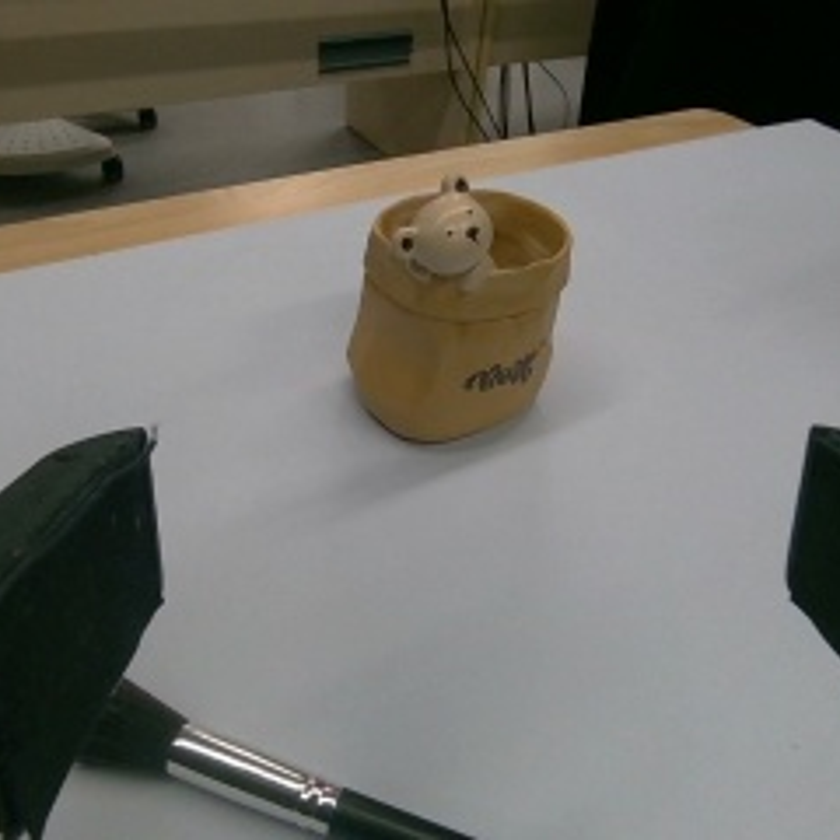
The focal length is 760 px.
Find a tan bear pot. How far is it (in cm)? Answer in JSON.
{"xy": [449, 344], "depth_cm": 27.9}
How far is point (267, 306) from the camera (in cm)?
38.0
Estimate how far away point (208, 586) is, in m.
0.252
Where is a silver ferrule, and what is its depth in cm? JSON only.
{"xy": [211, 761], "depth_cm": 20.1}
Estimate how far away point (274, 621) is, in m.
0.244
